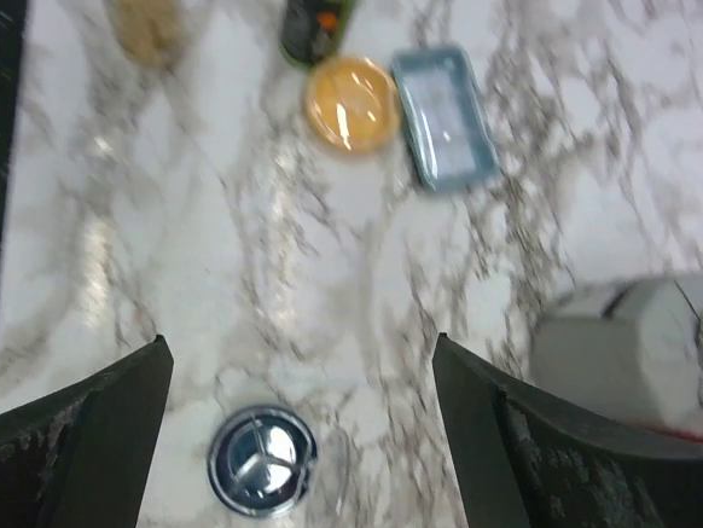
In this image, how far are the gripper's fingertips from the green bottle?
About 0.263 m.
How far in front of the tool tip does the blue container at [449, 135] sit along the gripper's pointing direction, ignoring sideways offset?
About 0.262 m.
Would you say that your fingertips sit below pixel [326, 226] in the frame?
Yes.
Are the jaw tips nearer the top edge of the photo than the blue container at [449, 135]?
No.
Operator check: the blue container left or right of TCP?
Right.
